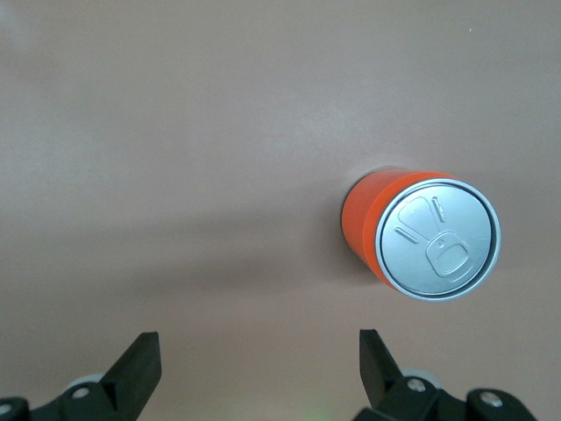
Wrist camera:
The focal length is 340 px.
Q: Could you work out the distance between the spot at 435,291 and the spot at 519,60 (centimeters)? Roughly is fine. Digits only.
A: 46
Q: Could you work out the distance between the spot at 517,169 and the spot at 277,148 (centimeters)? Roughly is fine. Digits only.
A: 45
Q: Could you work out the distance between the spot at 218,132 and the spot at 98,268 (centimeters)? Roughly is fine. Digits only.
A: 36
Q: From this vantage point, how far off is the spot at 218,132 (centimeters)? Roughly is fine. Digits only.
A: 62
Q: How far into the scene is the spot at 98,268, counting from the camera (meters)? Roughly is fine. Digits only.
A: 0.66
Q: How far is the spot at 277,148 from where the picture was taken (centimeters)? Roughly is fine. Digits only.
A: 62
